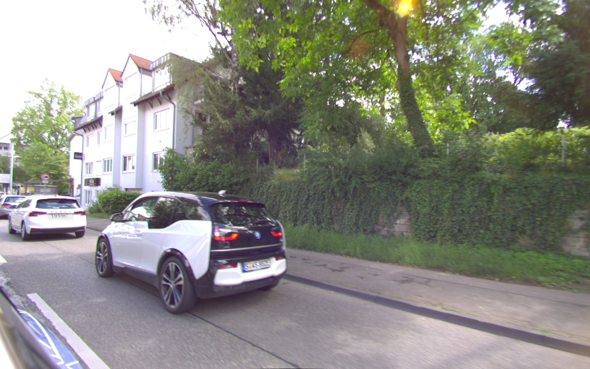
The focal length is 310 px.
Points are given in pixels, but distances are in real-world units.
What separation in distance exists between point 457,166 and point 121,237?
422 inches

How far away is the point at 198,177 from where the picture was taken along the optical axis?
13881 millimetres

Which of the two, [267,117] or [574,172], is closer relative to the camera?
[574,172]

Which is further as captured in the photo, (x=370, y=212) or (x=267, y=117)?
(x=267, y=117)

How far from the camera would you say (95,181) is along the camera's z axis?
27.8m

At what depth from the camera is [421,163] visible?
8627 millimetres

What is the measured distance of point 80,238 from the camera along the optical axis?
1001cm

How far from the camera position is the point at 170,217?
13.3 m

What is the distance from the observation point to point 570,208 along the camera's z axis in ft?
21.3

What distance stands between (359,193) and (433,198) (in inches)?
84.2

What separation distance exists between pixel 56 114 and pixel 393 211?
65252 millimetres

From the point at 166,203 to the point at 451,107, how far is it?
44.4 feet

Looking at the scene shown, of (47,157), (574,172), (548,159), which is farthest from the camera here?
(47,157)

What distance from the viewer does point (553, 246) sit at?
6524 mm

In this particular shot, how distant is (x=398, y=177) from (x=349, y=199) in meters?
1.67

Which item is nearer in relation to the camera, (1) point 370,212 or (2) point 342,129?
(1) point 370,212

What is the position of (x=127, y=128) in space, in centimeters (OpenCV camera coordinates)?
(-1196, -393, 2258)

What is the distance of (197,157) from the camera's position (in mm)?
15171

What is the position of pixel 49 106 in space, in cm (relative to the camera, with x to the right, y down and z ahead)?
(-4078, -1262, 5196)

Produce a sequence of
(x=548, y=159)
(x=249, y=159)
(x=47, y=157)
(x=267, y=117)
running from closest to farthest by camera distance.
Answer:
(x=548, y=159) < (x=267, y=117) < (x=249, y=159) < (x=47, y=157)

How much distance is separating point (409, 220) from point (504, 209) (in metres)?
2.22

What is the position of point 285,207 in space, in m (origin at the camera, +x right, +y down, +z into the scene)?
(-0.22, 1.07, 14.17)

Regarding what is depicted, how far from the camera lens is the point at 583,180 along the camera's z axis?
6444mm
